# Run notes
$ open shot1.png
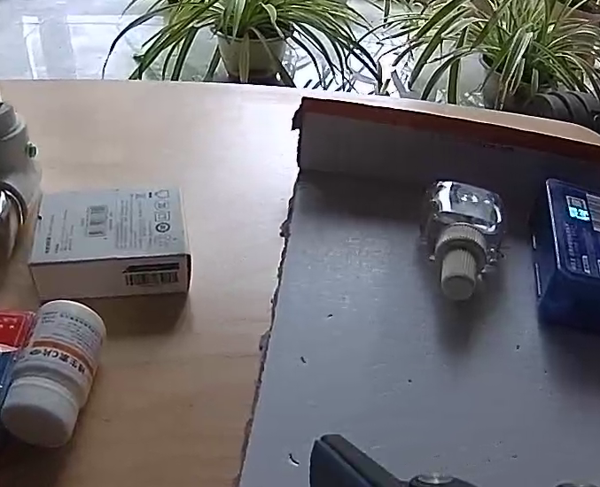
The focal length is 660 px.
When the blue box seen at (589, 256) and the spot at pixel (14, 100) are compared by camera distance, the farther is the spot at pixel (14, 100).
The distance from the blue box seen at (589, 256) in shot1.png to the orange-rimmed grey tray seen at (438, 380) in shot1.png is 10.3 cm.
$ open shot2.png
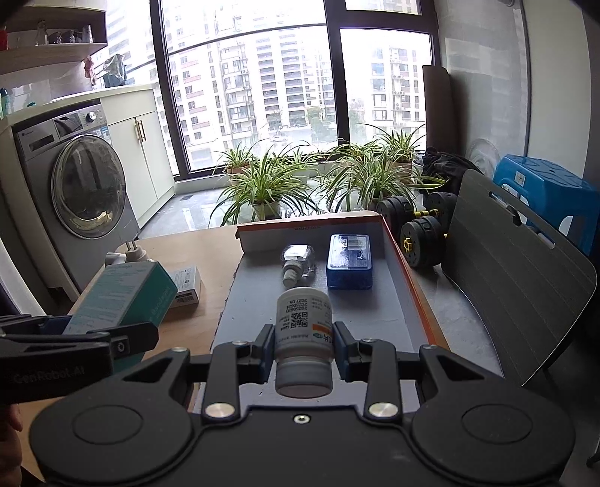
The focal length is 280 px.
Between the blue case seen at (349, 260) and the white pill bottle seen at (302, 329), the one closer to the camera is the white pill bottle.
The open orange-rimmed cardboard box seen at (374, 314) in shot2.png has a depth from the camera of 30.8 cm.
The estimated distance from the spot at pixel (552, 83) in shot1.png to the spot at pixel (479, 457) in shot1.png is 104.7 cm.
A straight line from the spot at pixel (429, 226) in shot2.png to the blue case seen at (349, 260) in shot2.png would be 65.2 cm long.
